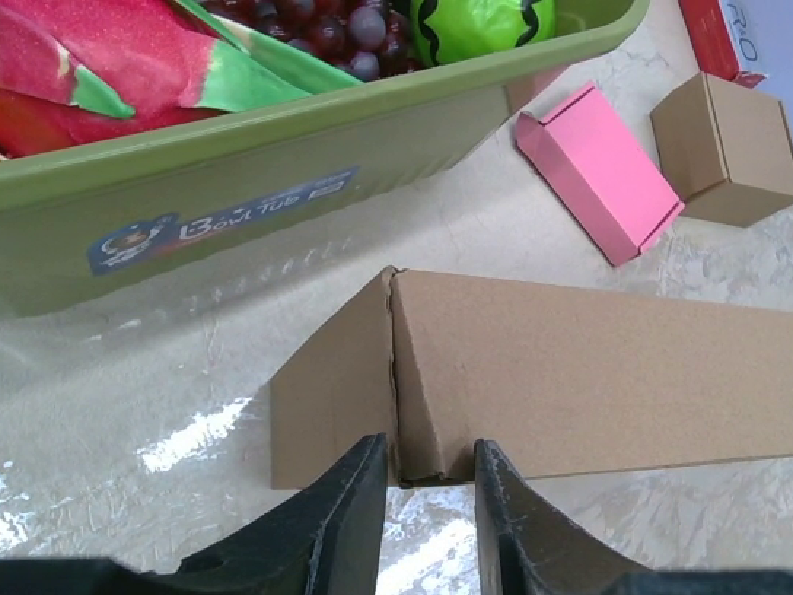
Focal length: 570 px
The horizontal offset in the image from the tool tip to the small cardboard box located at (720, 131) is 22.7 cm to the right.
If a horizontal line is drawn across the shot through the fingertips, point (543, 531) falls below it.
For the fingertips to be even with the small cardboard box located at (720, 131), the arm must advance 36.6 cm.
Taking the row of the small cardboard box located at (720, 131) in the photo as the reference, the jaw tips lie below it.
